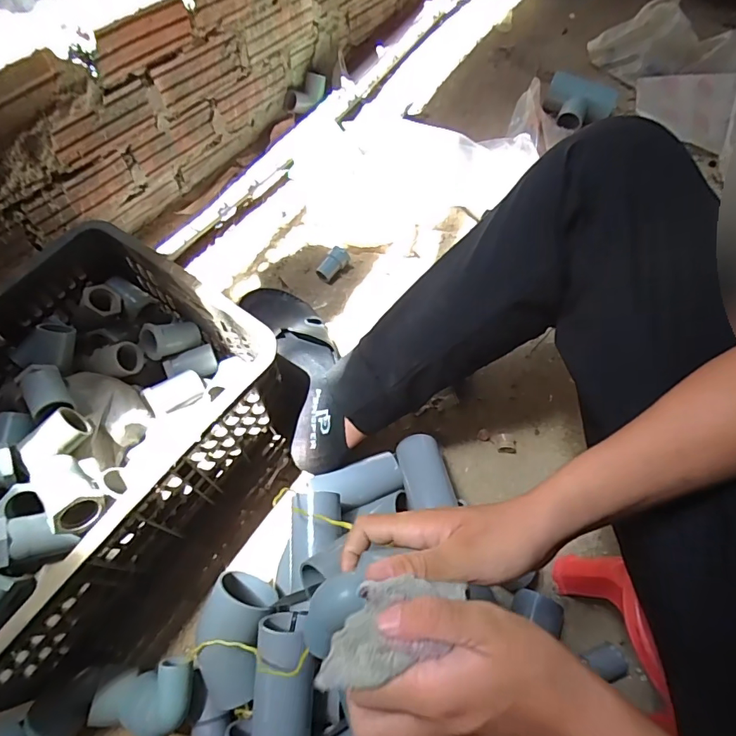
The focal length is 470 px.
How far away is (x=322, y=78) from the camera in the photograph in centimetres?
94.1

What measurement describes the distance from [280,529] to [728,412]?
0.50m

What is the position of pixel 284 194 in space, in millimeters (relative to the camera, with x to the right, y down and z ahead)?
(-158, -328, 891)

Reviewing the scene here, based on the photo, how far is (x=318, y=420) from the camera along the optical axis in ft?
1.89

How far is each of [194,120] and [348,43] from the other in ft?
1.38

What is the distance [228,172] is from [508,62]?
67.9 centimetres

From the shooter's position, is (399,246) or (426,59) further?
(426,59)

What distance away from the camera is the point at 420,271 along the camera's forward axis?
836 mm

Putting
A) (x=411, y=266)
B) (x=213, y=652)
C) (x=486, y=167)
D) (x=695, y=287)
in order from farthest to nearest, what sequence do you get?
(x=486, y=167), (x=411, y=266), (x=213, y=652), (x=695, y=287)

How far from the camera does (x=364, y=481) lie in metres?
0.60

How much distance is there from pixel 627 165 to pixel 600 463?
0.854 ft

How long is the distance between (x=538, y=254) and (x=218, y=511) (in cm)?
49.6

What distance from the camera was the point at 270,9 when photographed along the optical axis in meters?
0.83

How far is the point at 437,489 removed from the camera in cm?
59.5

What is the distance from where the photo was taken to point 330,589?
326mm

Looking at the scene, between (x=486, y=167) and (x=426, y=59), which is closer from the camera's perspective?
(x=486, y=167)

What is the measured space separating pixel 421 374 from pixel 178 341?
1.058 feet

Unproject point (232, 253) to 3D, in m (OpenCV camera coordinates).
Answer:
(-0.242, -0.205, 0.840)

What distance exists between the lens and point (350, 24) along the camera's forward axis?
1.01 m

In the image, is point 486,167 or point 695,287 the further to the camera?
point 486,167

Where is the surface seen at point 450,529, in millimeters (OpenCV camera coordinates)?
(56, 109, 317)

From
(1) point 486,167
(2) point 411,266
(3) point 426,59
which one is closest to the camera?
(2) point 411,266

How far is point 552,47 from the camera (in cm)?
105.1
